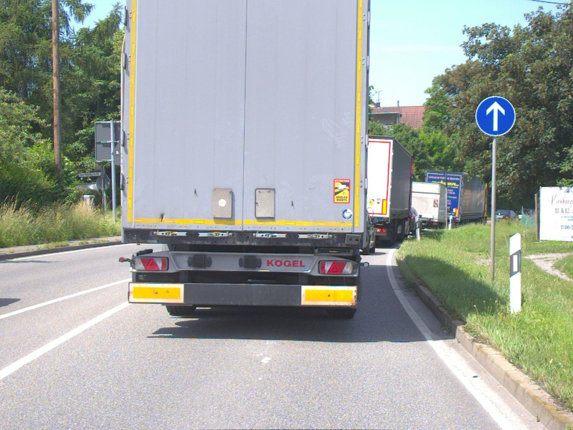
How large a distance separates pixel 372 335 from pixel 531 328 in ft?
6.23

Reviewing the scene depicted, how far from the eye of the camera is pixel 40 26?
50937mm

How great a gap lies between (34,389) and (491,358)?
4083mm

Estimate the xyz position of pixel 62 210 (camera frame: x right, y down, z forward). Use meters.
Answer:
(-6.64, -0.14, 36.46)

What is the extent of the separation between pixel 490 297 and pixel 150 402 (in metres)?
7.75

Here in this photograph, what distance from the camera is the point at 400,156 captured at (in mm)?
43844

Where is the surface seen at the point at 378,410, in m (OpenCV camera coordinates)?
(0.66, 1.40, 8.85)

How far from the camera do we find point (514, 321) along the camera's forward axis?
13.2m

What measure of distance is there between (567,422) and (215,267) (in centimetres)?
578

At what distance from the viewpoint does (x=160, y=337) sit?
517 inches

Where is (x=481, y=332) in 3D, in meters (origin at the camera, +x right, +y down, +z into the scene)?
(2.02, 1.20, 12.65)

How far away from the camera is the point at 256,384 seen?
9.96m

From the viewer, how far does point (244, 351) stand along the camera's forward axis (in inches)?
474

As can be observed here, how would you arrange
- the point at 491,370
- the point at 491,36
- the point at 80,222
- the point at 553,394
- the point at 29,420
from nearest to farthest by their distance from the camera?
the point at 29,420
the point at 553,394
the point at 491,370
the point at 80,222
the point at 491,36

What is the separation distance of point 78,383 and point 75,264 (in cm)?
1630

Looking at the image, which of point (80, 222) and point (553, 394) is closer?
point (553, 394)

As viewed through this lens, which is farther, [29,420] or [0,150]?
[0,150]

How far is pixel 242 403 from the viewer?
357 inches

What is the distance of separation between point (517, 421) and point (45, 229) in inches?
1062

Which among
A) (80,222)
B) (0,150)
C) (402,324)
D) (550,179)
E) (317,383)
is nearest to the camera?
(317,383)

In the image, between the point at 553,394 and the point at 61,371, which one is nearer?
the point at 553,394

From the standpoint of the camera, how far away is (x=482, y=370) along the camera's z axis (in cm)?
1100

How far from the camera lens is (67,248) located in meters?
31.4
